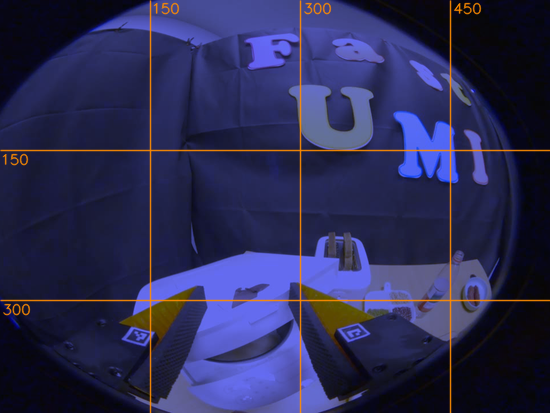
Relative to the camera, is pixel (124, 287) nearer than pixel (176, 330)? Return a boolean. False
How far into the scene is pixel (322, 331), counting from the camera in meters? Approximately 0.077 metres.
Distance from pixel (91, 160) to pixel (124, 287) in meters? It comes to 0.641 metres.
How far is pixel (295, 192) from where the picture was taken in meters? About 0.747 metres.
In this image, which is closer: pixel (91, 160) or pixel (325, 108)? Looks like pixel (91, 160).
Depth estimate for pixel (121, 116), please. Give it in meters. The camera is 0.460 metres from pixel (121, 116).
